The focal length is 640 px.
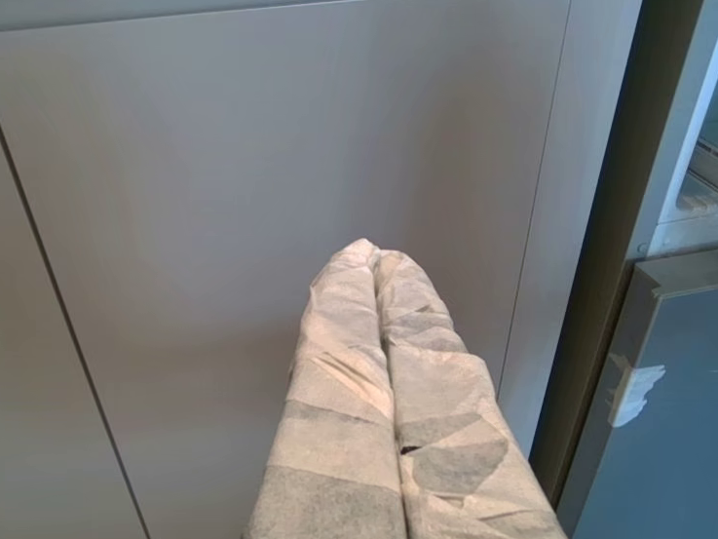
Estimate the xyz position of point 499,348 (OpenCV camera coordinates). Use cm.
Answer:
(15.1, 8.6, 69.7)

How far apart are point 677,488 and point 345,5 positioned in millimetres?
702

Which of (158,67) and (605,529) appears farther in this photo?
(605,529)

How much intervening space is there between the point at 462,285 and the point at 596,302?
150mm

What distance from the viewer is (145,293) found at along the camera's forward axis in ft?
1.865

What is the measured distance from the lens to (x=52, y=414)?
0.639m

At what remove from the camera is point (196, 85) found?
46.6 centimetres

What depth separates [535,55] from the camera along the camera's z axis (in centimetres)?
50.8

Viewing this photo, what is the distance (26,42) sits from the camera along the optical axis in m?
0.425

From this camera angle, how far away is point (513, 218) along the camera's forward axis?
0.596 m

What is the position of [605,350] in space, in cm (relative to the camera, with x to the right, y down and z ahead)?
(25.7, 8.6, 68.0)

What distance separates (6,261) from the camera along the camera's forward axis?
52.0cm

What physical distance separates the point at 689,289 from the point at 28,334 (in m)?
0.603

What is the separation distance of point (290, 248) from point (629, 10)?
1.068ft

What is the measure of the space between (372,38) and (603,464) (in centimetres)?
53.1

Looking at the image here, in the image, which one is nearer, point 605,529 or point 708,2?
point 708,2

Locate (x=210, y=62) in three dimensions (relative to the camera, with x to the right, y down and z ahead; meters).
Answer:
(-0.107, -0.148, 0.459)

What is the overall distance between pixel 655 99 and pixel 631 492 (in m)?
0.479

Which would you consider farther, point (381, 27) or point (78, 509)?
point (78, 509)

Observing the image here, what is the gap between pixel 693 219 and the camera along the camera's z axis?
62.1 cm

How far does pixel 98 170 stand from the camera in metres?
0.490
